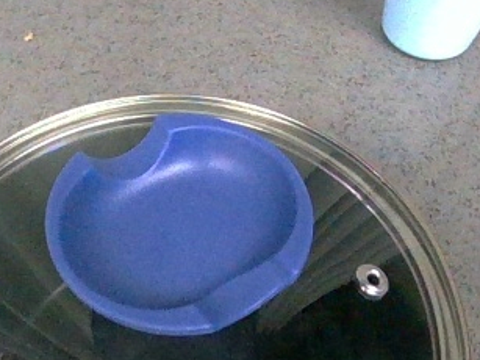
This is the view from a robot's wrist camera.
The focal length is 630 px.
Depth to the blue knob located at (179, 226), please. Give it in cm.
14.8
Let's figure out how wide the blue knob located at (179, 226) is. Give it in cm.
6.1
